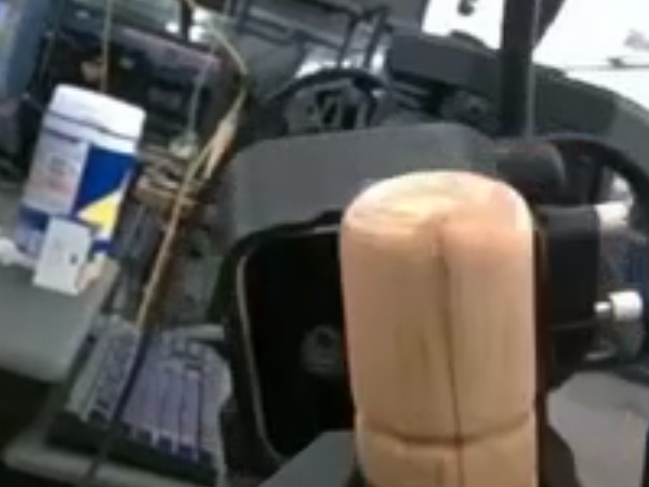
Which one's nearer, the spot at pixel x=137, y=27 or the spot at pixel x=520, y=300?
Answer:
spot at pixel x=520, y=300
How far do you reckon the spot at pixel x=193, y=349 is from the spot at pixel x=520, y=300 in cm? Digits only.
Answer:
118.8
What depth would a depth sensor at the camera report for the spot at pixel x=637, y=4 in cm? Digits only.
Answer:
478.4
The spot at pixel x=193, y=349 farther than the spot at pixel x=361, y=248 by in cm? Digits only.
Answer:
117.1
Please report the distance between the lens and the spot at pixel x=189, y=394. In cm, please. Digits only.
Answer:
109.5
The spot at pixel x=241, y=323 is how far from the camera in cm? Digits only.
Answer:
17.1
